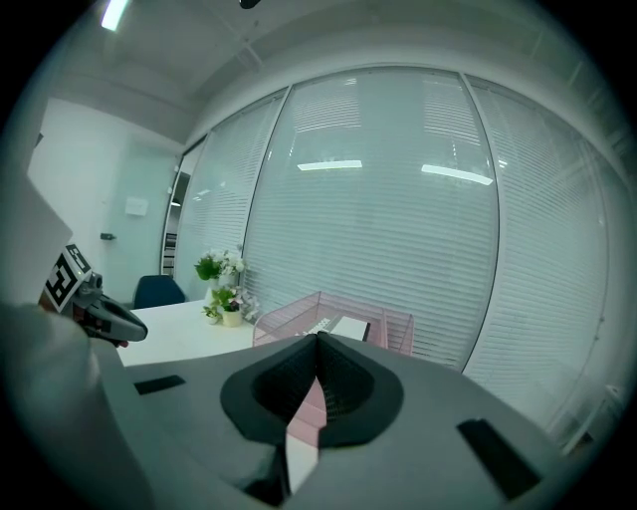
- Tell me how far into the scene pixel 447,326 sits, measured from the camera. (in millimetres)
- Around 395 mm
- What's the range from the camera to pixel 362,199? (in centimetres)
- Around 54.8 cm
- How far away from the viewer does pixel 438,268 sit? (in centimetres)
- Around 42.8 cm
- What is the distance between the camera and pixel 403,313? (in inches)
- Around 17.8 in
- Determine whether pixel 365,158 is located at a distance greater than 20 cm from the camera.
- Yes
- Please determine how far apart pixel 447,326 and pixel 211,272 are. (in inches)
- Around 40.1 in
